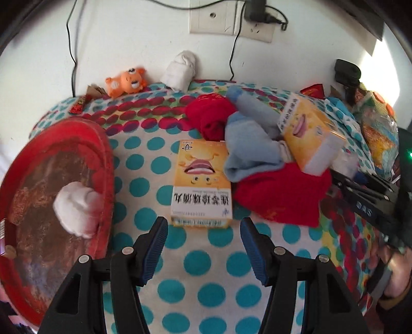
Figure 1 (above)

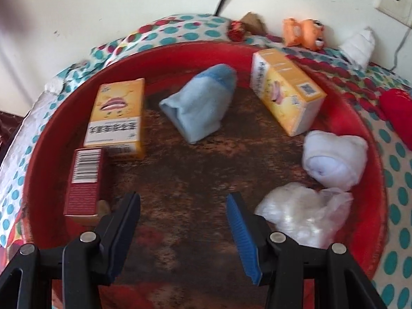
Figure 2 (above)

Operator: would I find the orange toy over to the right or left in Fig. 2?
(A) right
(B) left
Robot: (A) right
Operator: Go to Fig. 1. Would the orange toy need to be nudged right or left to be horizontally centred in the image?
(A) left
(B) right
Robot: (B) right
